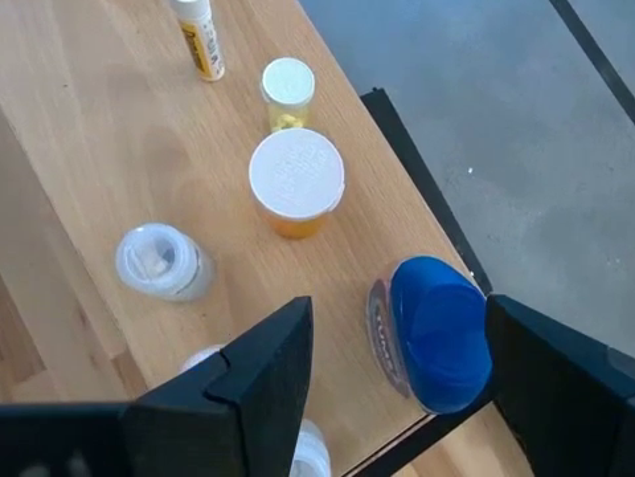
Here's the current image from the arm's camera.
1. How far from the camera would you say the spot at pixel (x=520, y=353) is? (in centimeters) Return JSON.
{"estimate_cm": 8.3}
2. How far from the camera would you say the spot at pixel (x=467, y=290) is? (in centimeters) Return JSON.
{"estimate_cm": 17.4}
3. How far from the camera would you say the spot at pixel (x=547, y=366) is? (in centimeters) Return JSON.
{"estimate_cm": 7.3}
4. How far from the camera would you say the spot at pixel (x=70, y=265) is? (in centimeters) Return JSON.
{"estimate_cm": 39.7}
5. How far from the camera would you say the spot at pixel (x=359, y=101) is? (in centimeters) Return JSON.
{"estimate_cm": 28.8}
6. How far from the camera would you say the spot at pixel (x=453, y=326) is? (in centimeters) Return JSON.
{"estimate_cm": 17.0}
